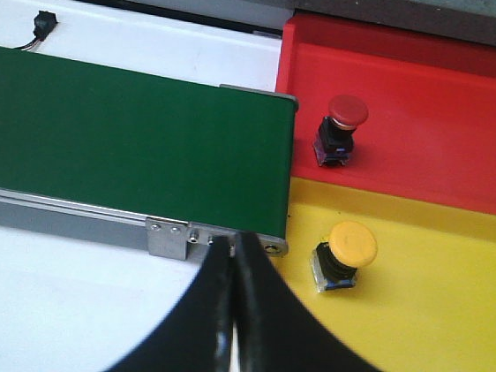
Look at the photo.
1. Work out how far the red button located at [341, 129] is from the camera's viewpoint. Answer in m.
Somewhere near 0.416m.
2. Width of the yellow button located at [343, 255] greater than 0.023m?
Yes.
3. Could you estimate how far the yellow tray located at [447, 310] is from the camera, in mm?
That's 386mm.
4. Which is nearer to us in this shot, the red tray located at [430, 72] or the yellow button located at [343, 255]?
The yellow button is the nearer one.
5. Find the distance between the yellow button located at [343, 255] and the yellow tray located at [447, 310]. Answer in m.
I'd say 0.135m.
